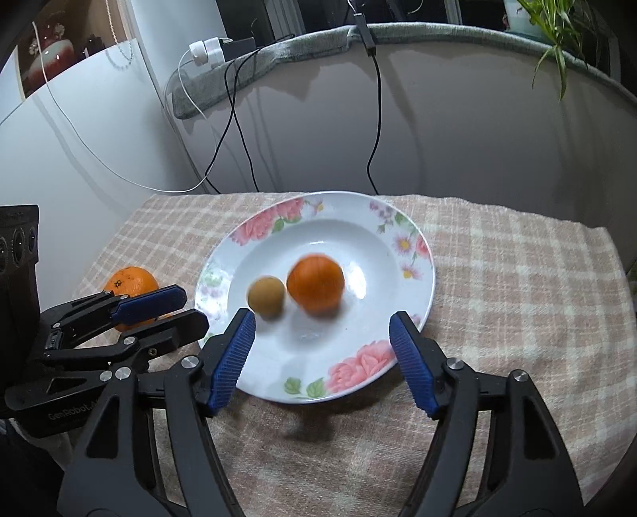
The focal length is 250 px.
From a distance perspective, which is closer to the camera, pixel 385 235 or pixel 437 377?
pixel 437 377

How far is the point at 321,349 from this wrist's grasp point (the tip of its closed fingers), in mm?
36

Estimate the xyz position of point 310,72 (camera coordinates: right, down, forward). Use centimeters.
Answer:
(-1.6, -27.8, 30.7)

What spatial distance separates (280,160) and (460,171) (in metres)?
0.338

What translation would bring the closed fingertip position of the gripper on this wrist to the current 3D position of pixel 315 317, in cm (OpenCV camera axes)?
(-0.5, 1.2, 4.4)

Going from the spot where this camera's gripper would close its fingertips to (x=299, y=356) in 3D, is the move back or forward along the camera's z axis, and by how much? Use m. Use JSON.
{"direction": "forward", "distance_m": 0.020}

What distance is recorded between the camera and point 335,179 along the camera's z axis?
45.6 centimetres

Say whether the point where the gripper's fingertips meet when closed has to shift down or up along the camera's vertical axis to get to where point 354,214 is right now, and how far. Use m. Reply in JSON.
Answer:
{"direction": "up", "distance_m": 0.069}

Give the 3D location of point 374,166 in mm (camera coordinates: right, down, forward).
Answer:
(94, -147, 402)

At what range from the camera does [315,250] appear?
0.707 feet

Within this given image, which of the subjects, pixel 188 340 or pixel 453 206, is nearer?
pixel 188 340

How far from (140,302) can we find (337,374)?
138 mm

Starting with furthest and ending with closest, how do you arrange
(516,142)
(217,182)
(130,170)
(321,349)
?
(217,182) > (130,170) > (516,142) > (321,349)

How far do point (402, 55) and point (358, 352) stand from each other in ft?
1.166

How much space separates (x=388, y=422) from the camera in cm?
11.7

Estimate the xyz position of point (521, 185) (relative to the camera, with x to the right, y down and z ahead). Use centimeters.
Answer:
(33.8, -11.1, 29.8)

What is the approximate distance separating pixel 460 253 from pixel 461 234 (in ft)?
0.079

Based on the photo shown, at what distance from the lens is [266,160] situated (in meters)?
0.481

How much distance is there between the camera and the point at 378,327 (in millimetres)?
144

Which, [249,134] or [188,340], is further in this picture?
[249,134]

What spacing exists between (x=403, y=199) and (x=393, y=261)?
0.346 feet

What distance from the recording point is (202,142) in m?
0.494

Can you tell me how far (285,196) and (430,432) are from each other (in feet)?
0.960

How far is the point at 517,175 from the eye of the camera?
0.953ft

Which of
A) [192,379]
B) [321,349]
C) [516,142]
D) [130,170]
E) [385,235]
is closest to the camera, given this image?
[192,379]

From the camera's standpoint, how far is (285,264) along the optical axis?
214mm

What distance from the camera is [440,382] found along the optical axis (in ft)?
0.212
